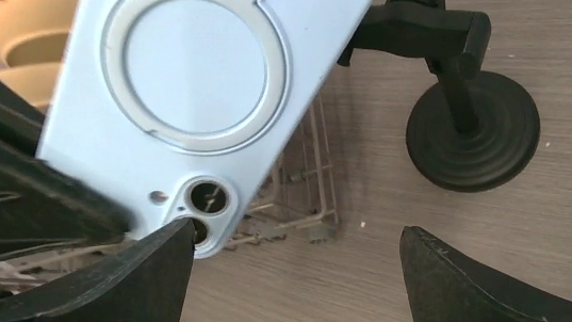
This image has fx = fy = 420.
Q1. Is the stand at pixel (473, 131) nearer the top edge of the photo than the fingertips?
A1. yes

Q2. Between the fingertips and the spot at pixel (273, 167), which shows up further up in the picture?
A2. the spot at pixel (273, 167)

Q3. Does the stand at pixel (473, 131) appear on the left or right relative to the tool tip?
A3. right

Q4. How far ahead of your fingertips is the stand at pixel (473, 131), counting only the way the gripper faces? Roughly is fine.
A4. 183mm

